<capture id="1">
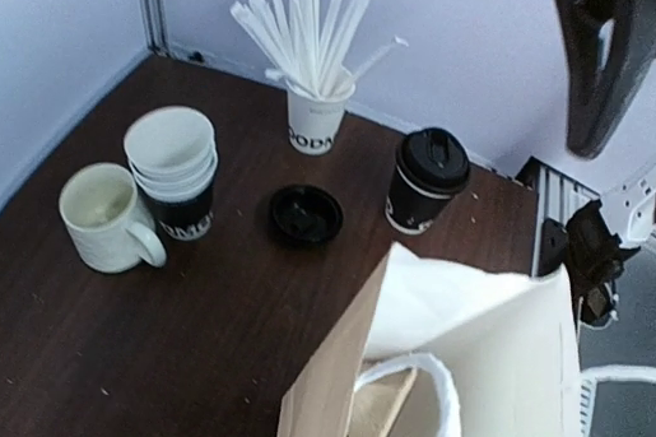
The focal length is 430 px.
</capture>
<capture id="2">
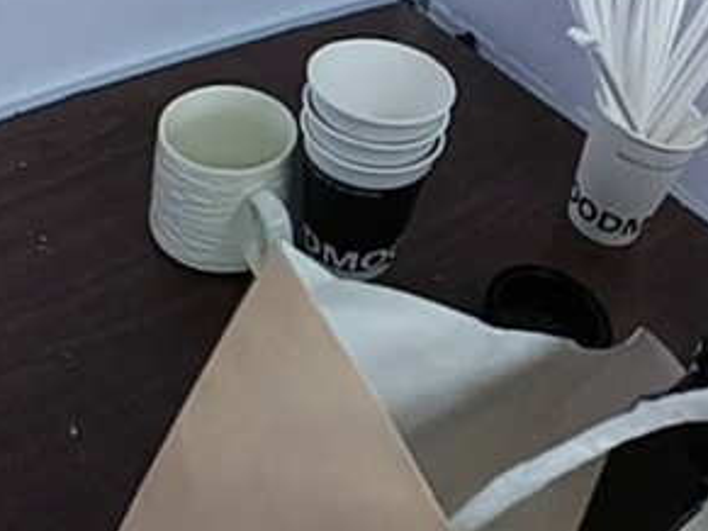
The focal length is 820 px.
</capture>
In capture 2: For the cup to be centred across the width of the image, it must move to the right.
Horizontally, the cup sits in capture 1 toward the right.
